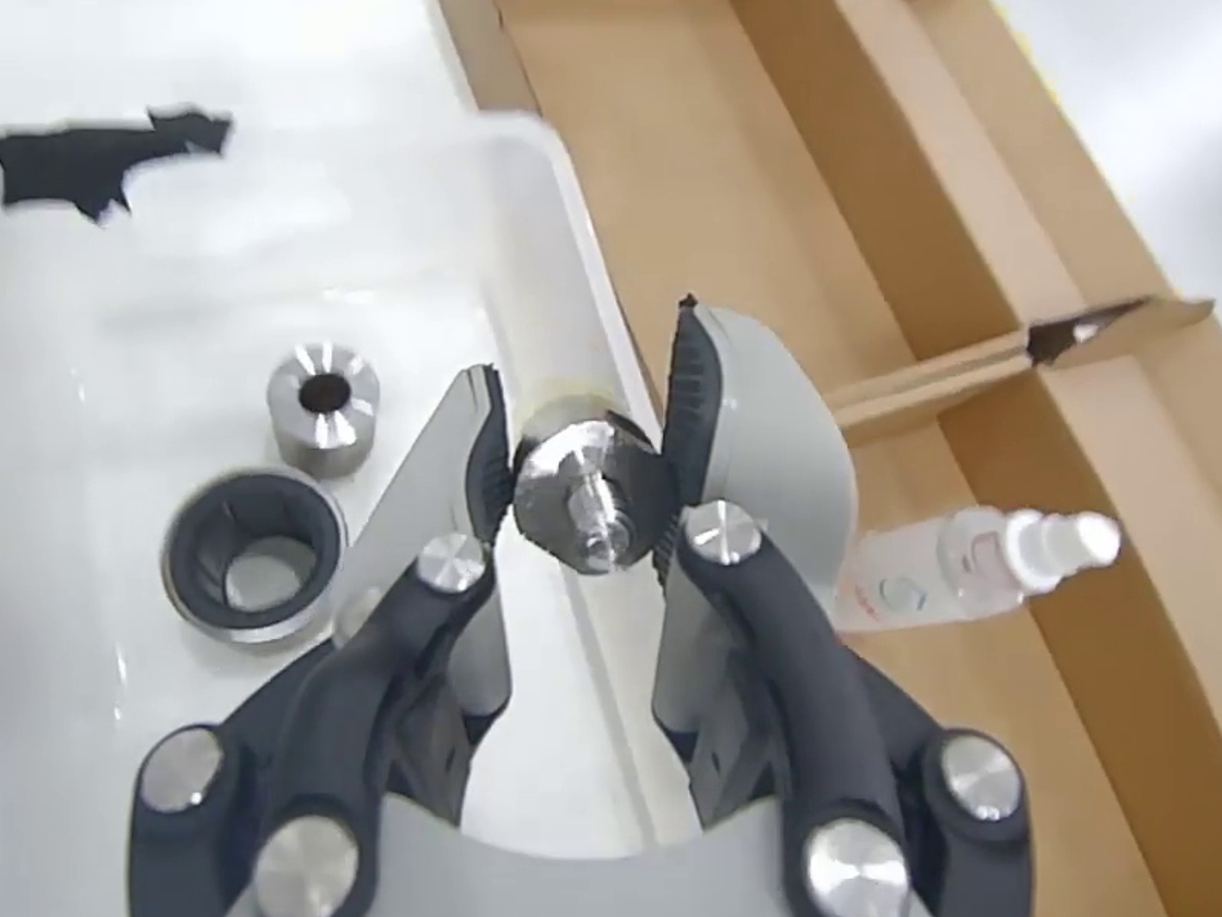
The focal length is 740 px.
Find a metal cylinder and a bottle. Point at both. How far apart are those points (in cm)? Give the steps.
Metal cylinder: pixel (321, 390), depth ~ 26.3 cm
Bottle: pixel (969, 566), depth ~ 25.5 cm
Offset in the image plane ~ 23.8 cm
Depth offset = 26.3 - 25.5 = 0.8 cm
Straight-line distance = sqrt(offset in the image plane**2 + depth offset**2) = sqrt(23.8**2 + 0.8**2) = 23.8 cm
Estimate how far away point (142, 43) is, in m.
0.349
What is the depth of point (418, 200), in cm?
29.2
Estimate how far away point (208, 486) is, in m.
0.219
